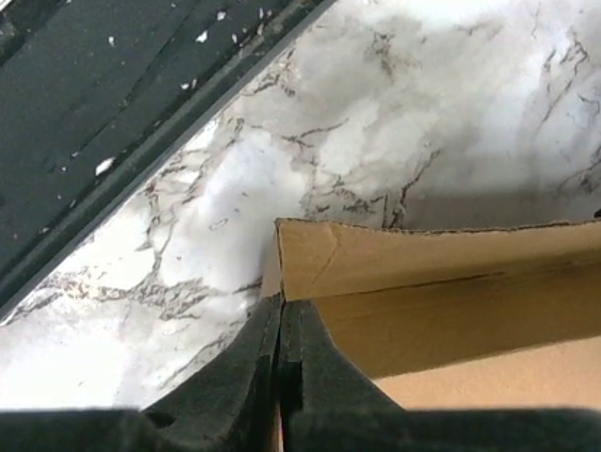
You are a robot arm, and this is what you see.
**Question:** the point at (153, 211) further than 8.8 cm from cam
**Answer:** yes

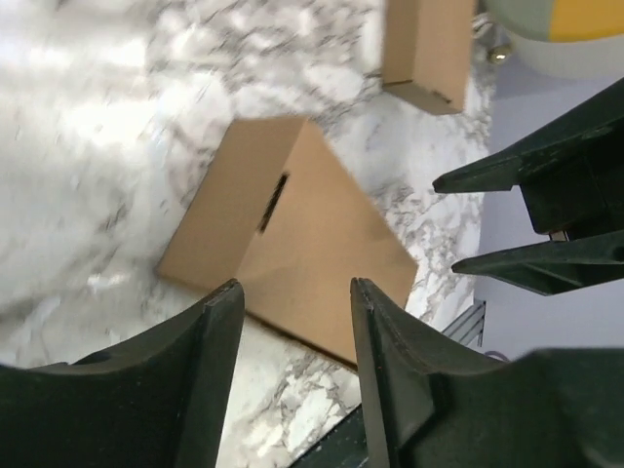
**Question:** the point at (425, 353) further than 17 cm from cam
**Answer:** no

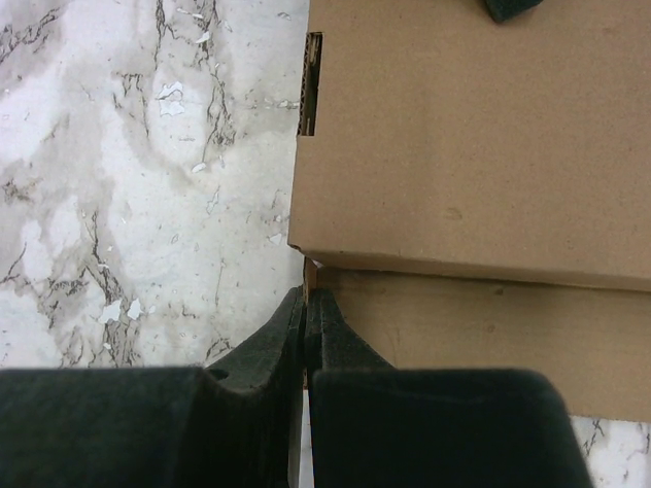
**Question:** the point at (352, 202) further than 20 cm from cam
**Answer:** no

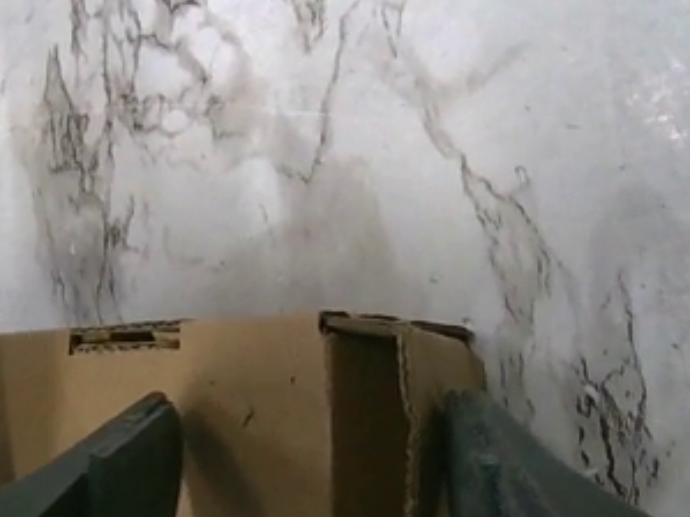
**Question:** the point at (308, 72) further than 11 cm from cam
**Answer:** yes

